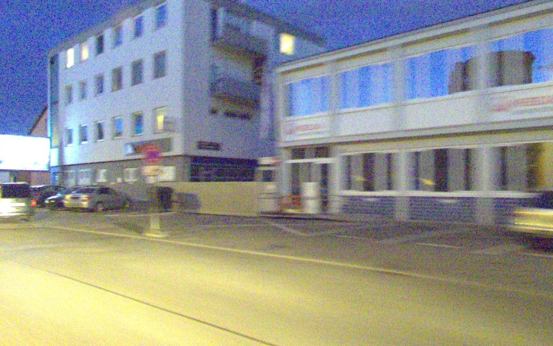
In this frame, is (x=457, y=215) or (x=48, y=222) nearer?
(x=457, y=215)

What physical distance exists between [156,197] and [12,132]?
17733 mm

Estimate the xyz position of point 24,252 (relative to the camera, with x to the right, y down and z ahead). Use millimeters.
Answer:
(-5784, 1786, 10299)

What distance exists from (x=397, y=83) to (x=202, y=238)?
28.8 feet

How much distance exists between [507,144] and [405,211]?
4.16 m

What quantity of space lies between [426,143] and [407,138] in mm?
770

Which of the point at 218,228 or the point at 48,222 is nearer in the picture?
the point at 218,228

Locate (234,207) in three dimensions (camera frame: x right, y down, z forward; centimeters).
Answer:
(-213, 172, 2231)

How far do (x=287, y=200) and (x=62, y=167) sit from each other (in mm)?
25602

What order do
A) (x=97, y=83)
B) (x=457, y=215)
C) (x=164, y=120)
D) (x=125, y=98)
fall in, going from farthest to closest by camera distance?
(x=97, y=83)
(x=125, y=98)
(x=164, y=120)
(x=457, y=215)

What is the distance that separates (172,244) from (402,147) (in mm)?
8990

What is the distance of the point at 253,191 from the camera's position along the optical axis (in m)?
21.3

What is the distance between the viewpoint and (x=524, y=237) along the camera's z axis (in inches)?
393

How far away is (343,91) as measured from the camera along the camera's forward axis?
60.6 feet

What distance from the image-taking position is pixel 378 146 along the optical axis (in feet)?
55.3

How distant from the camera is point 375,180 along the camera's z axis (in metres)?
20.3

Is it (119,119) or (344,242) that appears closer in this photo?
(344,242)

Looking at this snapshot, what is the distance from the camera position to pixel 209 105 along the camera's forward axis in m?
26.8

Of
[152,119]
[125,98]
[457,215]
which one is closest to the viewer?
[457,215]

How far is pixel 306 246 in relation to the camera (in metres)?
11.2

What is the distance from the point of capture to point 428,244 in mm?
10866

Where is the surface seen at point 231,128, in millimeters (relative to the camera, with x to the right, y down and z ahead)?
(-2857, -2772, 28201)

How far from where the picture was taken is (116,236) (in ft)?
47.3
